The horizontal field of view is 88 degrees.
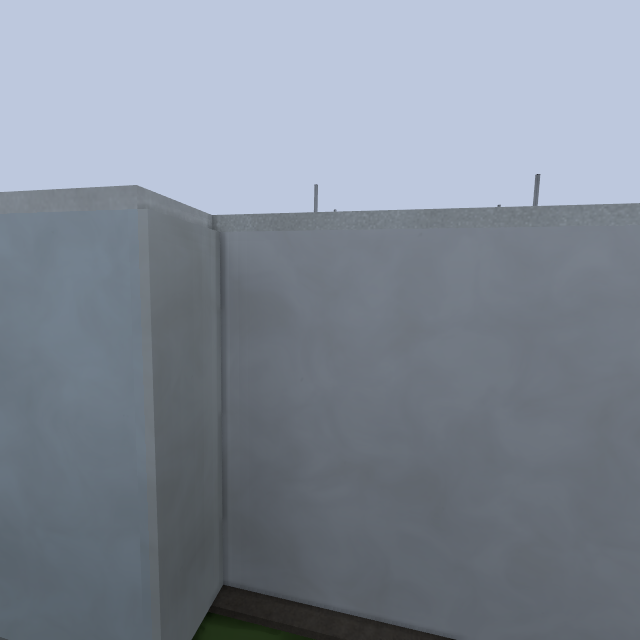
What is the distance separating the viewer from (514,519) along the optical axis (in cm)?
177.6

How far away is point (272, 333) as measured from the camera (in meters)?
1.977

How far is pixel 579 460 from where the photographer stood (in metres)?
1.679

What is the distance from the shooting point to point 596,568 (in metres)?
1.710

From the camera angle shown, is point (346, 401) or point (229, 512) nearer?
point (346, 401)

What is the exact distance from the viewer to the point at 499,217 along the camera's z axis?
1.653 metres

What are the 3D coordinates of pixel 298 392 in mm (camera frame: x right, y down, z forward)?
(-129, 434, 1977)

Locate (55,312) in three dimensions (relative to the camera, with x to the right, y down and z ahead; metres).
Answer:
(-1.255, -0.036, 1.566)

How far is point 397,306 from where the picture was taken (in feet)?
5.915

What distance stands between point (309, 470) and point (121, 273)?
149.2 centimetres

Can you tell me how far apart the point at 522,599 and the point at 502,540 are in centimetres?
34.7

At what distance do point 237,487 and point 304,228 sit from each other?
168.2cm

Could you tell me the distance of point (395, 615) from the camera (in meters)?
1.978

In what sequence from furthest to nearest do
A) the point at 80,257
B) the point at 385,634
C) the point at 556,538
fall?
the point at 385,634 → the point at 556,538 → the point at 80,257

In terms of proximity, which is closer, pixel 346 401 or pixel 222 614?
pixel 346 401

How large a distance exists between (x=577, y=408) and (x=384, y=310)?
42.28 inches

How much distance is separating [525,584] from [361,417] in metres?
1.245

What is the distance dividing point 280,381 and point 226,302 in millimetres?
585

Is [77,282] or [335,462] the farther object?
[335,462]

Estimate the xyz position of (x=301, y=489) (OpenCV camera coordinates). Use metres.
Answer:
(-0.114, 1.044, 2.033)

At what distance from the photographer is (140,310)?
4.796 ft

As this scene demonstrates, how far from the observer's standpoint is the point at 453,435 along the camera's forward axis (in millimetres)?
1803

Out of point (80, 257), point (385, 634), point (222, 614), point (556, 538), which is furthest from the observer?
point (222, 614)
